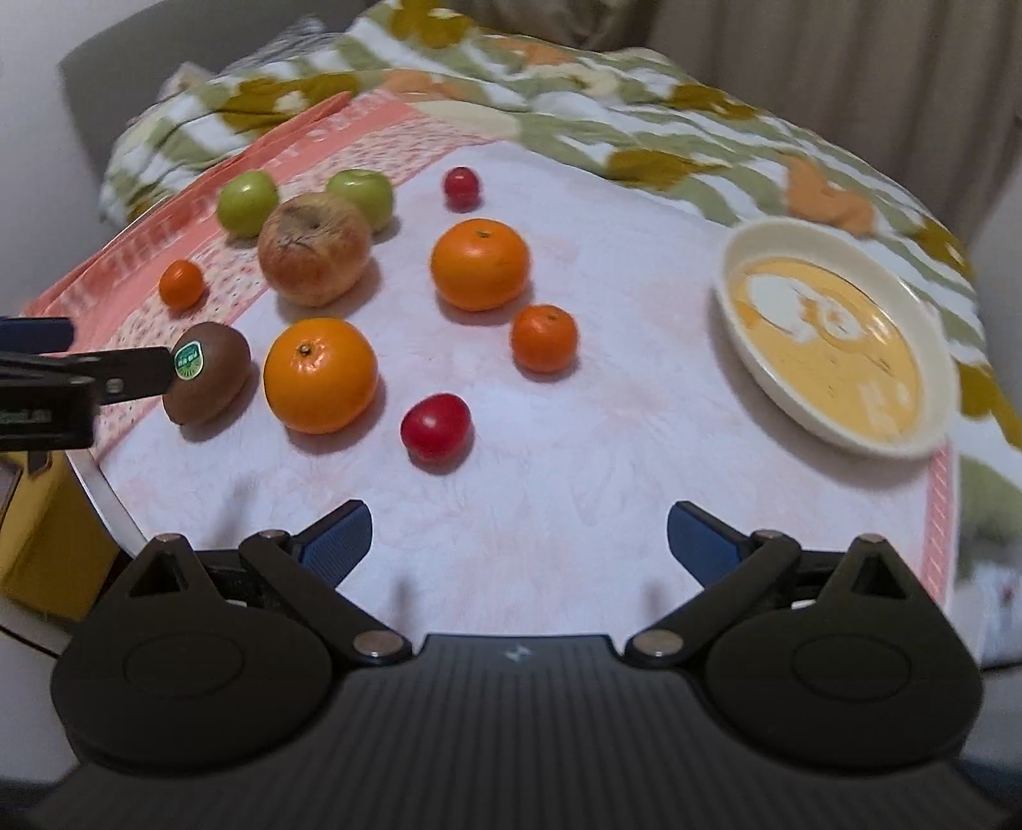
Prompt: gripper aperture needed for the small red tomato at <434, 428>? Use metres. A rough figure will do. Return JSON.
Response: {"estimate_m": 0.03}

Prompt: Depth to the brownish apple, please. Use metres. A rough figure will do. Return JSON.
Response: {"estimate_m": 0.24}

